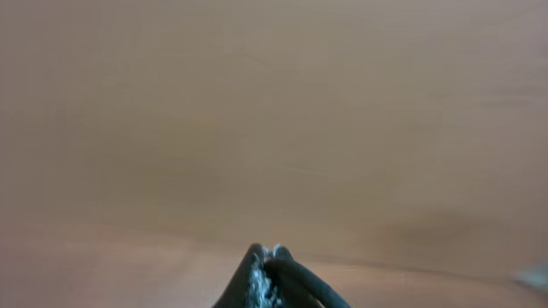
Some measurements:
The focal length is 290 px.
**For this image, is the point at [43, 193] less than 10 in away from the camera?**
no

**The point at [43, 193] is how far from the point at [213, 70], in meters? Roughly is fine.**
Around 0.41 m.

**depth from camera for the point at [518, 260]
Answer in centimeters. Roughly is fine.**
Roughly 86 cm from the viewpoint.

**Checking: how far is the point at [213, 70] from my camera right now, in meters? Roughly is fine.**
Estimated at 0.41 m.

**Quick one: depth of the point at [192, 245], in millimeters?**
About 666 mm.

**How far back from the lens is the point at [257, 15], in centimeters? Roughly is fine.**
Around 36 cm.

